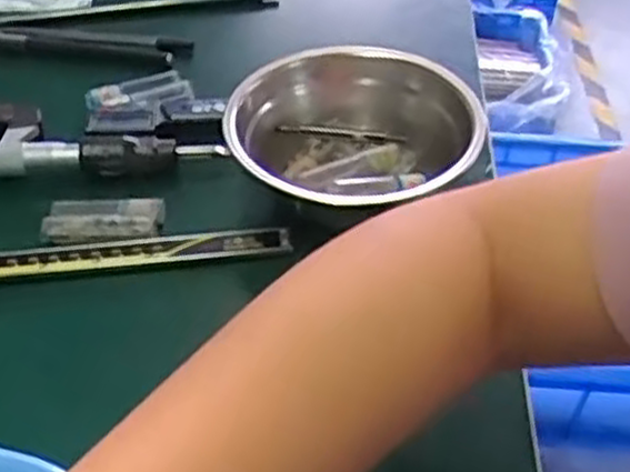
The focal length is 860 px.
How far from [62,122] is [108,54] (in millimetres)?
52

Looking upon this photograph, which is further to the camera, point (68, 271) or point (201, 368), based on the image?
point (68, 271)

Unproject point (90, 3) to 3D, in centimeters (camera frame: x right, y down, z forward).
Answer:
(-15.2, -15.7, 58.2)

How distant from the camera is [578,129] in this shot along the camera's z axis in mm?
1528

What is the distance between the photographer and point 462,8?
0.593 metres

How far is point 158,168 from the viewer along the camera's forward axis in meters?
0.463

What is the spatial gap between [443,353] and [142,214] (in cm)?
21.7

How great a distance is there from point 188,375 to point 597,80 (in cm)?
174.7

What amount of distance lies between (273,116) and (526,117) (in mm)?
1120

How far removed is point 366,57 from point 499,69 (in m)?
1.295

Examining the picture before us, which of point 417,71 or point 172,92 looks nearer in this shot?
point 417,71

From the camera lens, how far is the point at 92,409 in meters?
0.424

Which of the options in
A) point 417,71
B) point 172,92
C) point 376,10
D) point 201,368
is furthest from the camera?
point 376,10

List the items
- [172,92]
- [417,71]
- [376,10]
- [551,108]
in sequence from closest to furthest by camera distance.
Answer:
[417,71] → [172,92] → [376,10] → [551,108]

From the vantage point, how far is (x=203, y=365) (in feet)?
0.775

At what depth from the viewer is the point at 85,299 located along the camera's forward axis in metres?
0.415

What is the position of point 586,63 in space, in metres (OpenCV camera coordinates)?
(0.567, -0.361, 1.798)

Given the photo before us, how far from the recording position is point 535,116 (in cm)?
150.1

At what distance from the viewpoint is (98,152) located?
45.1cm

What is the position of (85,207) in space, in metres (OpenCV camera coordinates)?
(-0.116, -0.015, 0.435)

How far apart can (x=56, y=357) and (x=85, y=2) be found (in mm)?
277

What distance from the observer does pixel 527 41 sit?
5.599 feet

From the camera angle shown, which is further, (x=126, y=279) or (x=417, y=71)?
(x=417, y=71)
